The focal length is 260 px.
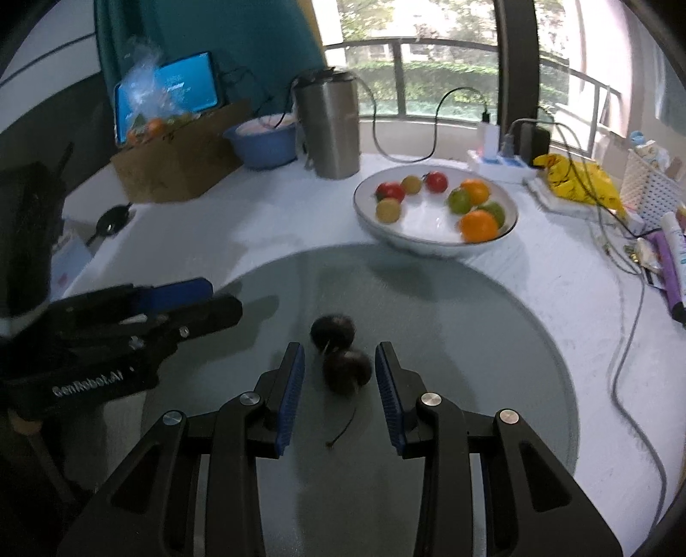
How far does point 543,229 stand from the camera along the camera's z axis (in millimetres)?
235

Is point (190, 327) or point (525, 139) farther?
point (525, 139)

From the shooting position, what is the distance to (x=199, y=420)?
68 millimetres

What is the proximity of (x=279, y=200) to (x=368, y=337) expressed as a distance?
0.807 feet

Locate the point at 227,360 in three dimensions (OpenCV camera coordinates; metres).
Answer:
(-0.082, 0.059, 0.176)

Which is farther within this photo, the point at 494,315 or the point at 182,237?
the point at 182,237

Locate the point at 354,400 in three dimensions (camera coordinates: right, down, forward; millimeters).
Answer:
(10, 72, 147)

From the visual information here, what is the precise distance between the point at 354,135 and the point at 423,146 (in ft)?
5.19

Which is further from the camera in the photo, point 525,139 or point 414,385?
point 525,139

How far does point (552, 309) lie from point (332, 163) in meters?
0.33

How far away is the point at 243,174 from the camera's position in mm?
444

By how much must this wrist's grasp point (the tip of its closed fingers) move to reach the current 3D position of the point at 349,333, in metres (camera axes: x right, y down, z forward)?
(0.005, -0.004, 0.030)

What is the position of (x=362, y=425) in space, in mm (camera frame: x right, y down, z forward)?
(14, 83, 135)

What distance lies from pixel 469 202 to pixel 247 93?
533mm

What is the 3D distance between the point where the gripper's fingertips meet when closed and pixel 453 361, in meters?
0.08

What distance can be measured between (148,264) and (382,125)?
182.2 centimetres

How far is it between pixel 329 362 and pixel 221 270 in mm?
168

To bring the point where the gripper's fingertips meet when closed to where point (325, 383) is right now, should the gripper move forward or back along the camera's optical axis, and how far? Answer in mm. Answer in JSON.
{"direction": "forward", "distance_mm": 28}

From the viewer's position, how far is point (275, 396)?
8.0 centimetres

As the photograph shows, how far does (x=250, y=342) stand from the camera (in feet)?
0.61

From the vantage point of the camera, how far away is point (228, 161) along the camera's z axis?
1.466ft

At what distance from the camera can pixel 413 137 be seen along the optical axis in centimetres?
161.5

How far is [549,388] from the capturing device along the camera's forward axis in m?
0.12

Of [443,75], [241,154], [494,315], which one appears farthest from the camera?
[443,75]

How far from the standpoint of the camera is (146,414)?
5.66 inches

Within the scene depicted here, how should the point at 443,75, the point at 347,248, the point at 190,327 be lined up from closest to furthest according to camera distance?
the point at 190,327, the point at 347,248, the point at 443,75

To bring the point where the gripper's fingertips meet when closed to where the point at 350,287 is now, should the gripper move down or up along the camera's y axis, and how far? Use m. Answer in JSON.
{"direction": "up", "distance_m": 0.030}
